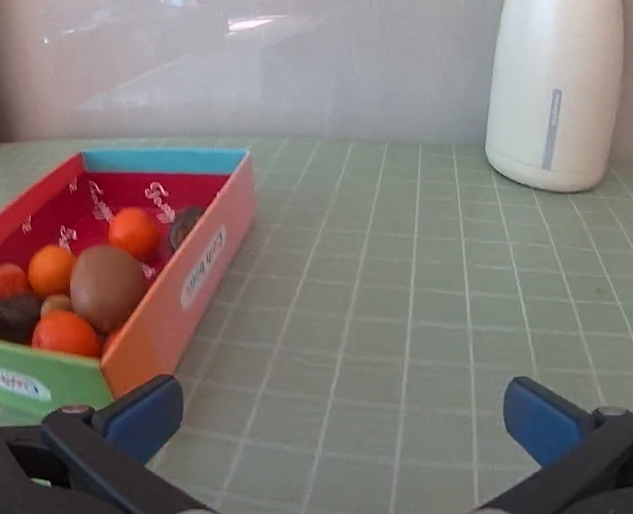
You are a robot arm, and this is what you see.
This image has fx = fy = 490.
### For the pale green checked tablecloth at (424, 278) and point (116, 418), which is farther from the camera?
pale green checked tablecloth at (424, 278)

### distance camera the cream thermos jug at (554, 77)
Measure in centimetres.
38.3

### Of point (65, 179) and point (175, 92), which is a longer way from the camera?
point (175, 92)

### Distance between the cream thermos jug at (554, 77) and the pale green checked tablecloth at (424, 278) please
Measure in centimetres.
22.4

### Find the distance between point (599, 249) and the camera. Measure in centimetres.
35.5

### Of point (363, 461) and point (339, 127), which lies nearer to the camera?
point (363, 461)

